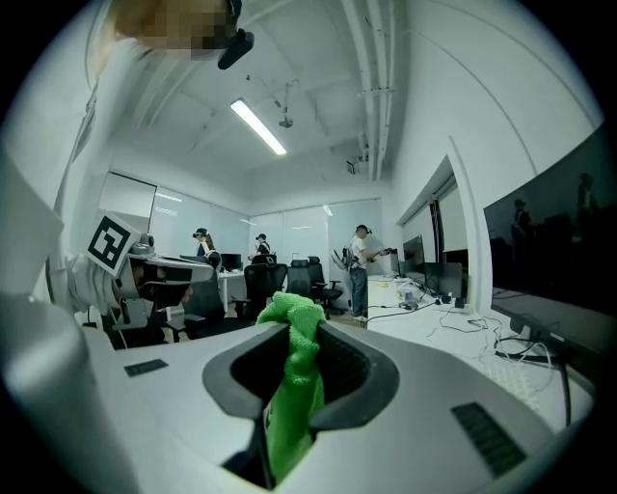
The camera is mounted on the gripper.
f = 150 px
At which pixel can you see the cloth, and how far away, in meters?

(292, 376), 0.08 meters

